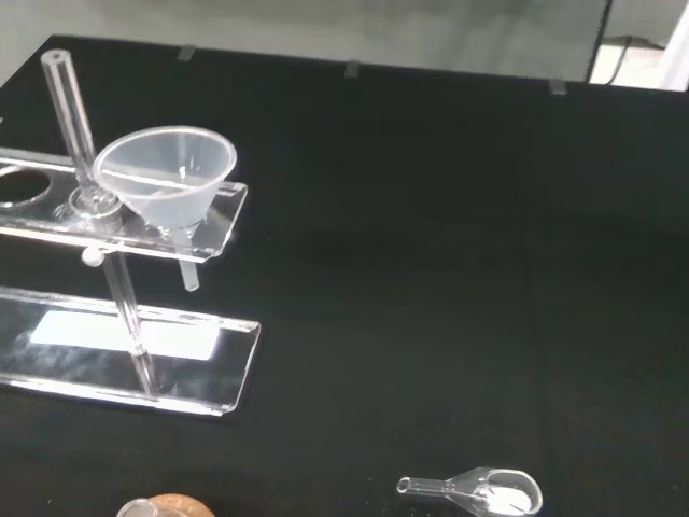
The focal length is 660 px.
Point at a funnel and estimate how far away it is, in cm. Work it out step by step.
Pixel: (166, 172)
Endpoints: (134, 212), (201, 128)
Apparent size = √((201 - 134)² + (212 - 128)²) = 107 px
Actual size ≈ 7.4 cm
Distance = focal length · actual size / apparent size = 660 · 7.4 / 107 = 45.6 cm
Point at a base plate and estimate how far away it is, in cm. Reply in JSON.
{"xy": [62, 344], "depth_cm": 58.8}
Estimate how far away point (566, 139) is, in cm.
85.7
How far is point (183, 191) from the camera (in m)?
0.407
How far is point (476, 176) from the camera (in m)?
0.794
